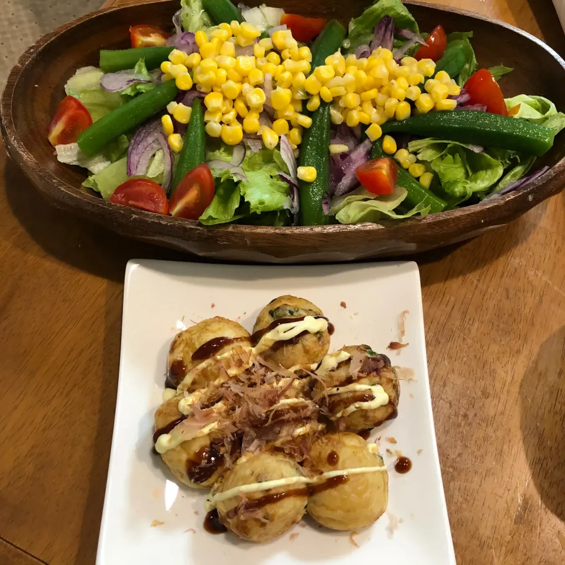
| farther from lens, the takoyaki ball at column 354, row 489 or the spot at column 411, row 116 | The spot at column 411, row 116 |
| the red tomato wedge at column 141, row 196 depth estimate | 36.7 cm |
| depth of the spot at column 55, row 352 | 36.6 cm |
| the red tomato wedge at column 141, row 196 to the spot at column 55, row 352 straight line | 9.3 cm |
